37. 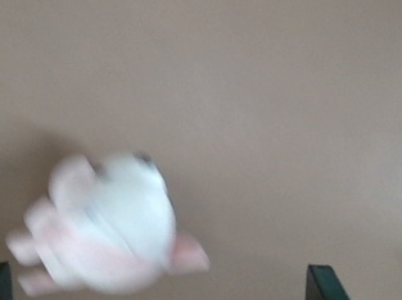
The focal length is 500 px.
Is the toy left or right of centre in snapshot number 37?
left
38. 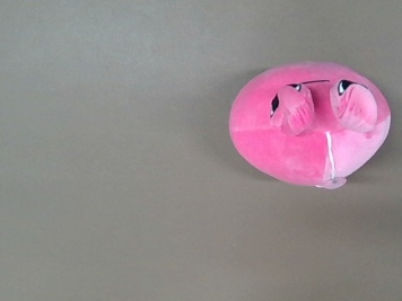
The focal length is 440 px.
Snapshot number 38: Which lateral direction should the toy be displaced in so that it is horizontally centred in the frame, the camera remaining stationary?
left
